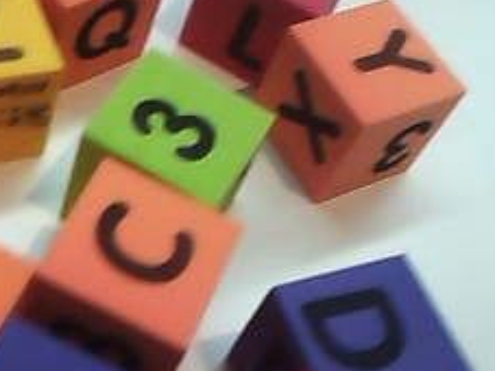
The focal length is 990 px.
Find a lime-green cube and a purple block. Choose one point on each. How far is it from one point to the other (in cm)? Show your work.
Lime-green cube: pixel (171, 123), depth ≈ 33.4 cm
Purple block: pixel (360, 326), depth ≈ 30.1 cm
Gap in the image plane ≈ 8.4 cm
Depth gap = 33.4 - 30.1 = 3.3 cm
Distance = √(gap in the image plane² + depth gap²) = √(8.4² + 3.3²) = 9.0 cm
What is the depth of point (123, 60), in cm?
41.0
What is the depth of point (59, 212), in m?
0.361
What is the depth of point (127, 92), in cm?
33.8
